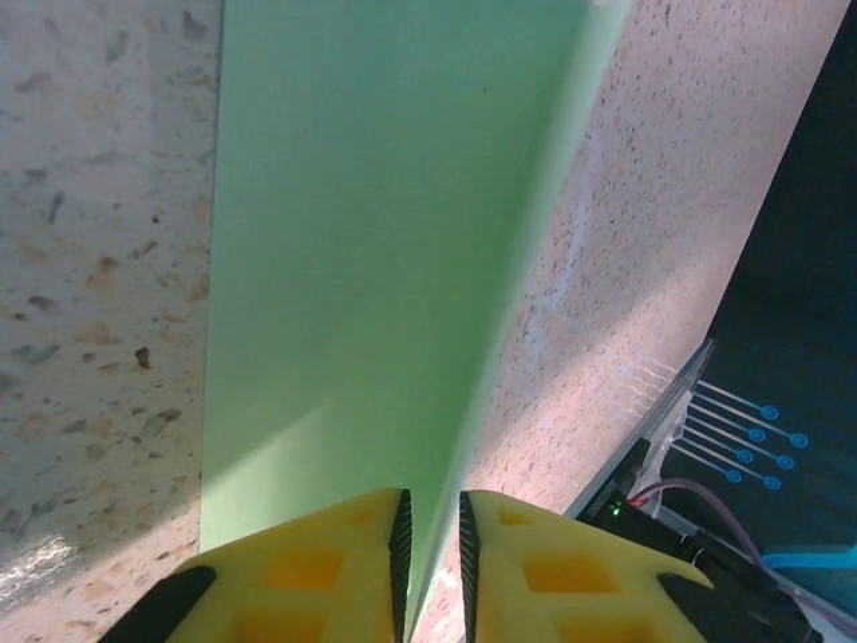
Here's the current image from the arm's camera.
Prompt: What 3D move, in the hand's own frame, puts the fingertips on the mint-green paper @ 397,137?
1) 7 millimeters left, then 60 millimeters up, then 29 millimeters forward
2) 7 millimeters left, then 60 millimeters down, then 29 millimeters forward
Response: 1

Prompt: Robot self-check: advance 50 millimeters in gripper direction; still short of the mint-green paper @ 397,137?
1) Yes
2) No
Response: 2

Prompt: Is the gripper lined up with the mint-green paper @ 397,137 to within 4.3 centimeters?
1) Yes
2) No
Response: 2

